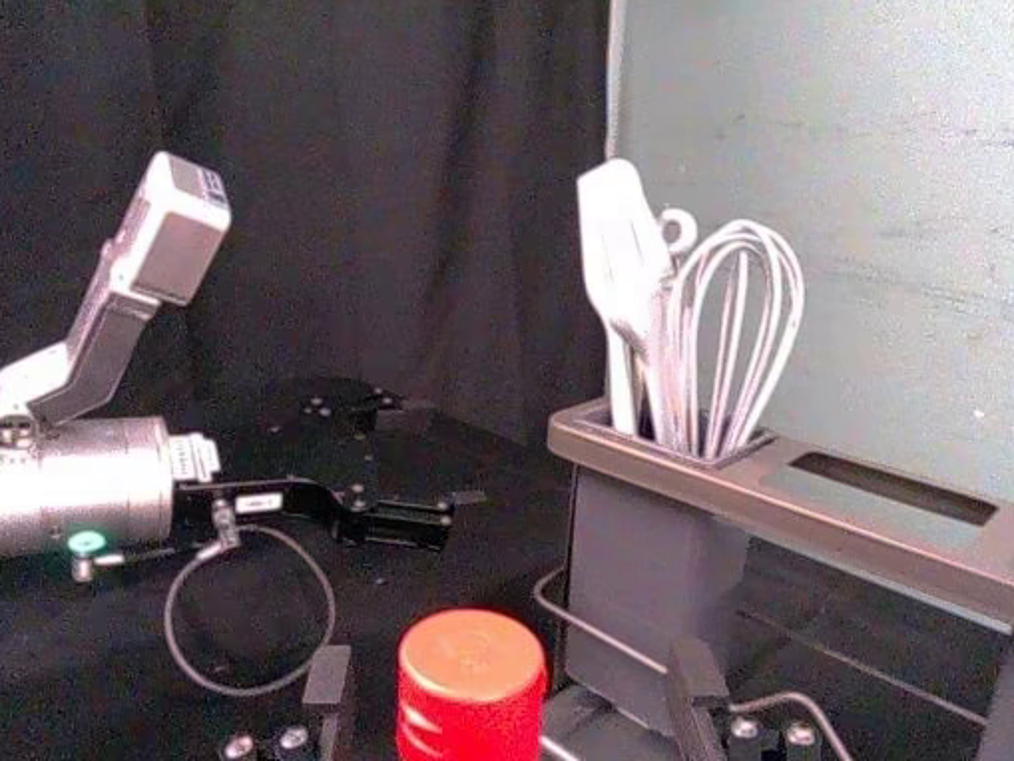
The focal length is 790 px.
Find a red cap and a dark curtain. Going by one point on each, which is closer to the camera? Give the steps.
Red cap: at (473, 700), depth ≈ 14.4 cm
Dark curtain: at (361, 140), depth ≈ 81.8 cm
Depths: 14.4 < 81.8
Closer: red cap
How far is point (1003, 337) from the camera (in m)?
0.682
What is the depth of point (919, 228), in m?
0.712
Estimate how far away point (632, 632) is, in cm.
31.2
